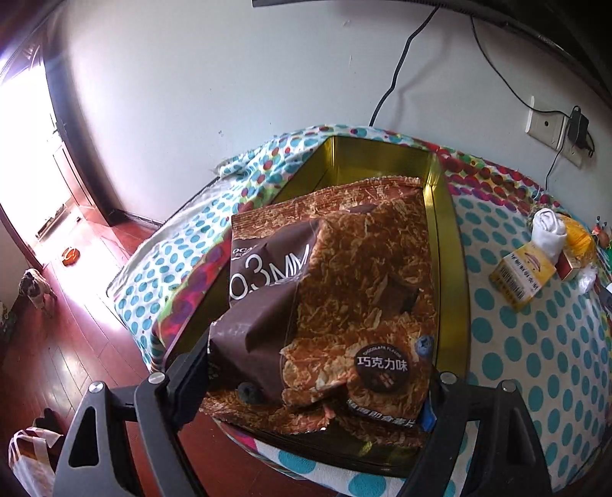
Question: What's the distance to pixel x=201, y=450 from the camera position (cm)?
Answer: 54.3 centimetres

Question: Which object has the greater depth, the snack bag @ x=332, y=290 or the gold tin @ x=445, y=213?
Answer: the gold tin

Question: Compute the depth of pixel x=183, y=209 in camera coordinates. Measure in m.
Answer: 0.568 metres

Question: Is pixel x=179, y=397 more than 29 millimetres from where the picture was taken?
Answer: yep

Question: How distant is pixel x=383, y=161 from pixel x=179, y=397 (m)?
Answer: 0.338 metres

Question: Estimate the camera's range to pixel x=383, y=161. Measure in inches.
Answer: 11.6 inches

